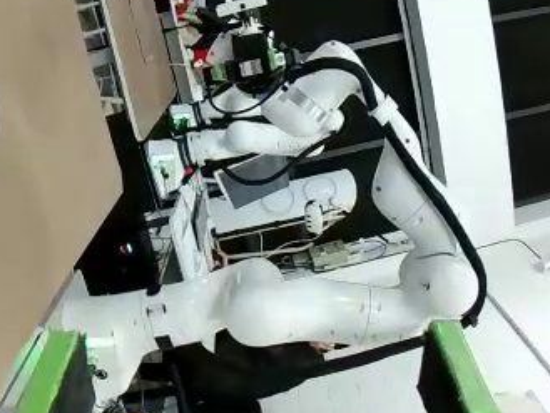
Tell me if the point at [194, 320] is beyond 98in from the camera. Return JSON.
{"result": false}
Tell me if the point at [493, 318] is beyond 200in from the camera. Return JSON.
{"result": false}
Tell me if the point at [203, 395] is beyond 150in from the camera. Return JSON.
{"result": false}
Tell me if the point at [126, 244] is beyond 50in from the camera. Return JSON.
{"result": true}
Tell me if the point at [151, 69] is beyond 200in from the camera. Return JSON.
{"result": false}
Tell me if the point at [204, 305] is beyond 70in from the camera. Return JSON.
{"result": false}
